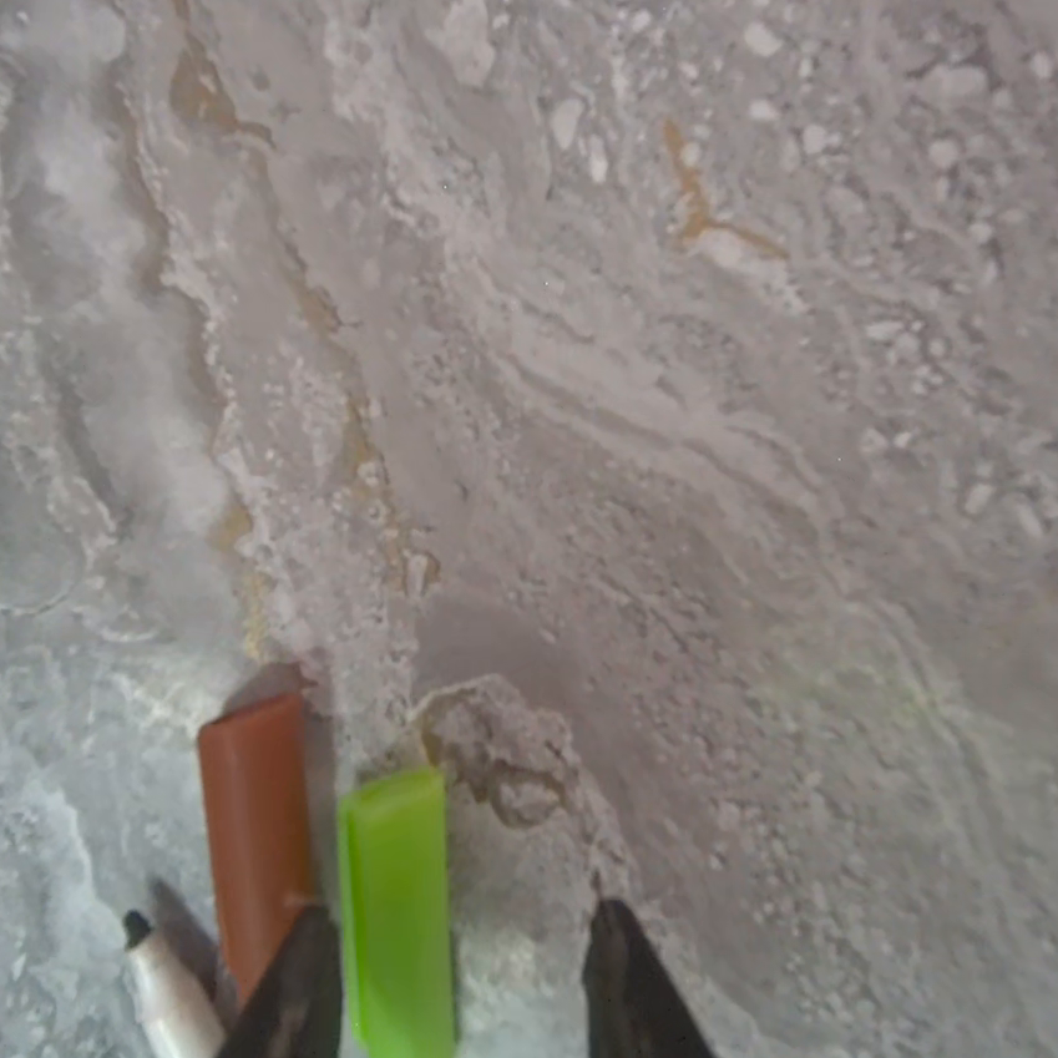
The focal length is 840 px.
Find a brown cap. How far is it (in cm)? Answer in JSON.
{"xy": [256, 805], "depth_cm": 10.4}
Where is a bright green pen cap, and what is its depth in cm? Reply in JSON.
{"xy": [389, 820], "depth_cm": 10.2}
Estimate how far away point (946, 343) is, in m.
0.100
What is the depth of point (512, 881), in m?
0.111
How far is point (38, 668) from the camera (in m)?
0.115
